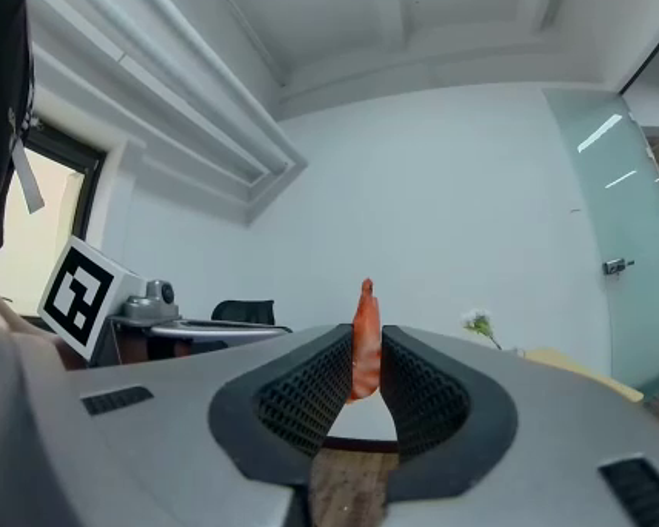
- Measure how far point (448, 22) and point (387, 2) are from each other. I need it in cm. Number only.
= 77.4
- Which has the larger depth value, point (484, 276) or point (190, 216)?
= point (190, 216)
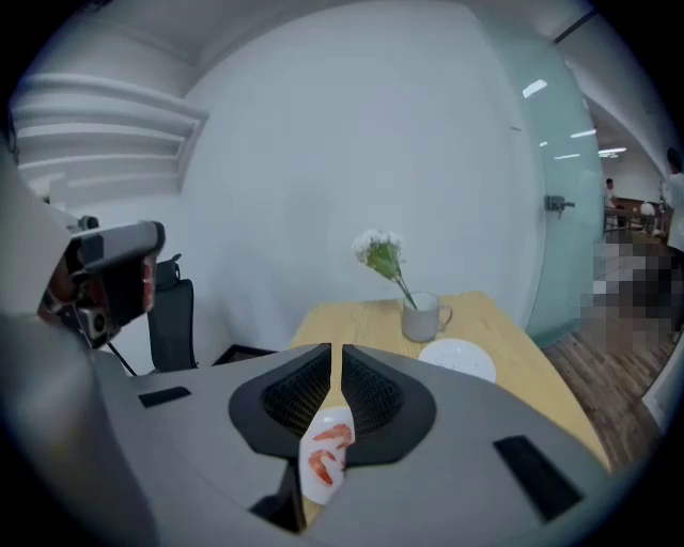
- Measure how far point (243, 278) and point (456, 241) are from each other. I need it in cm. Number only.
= 138.1
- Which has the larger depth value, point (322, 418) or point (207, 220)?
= point (207, 220)
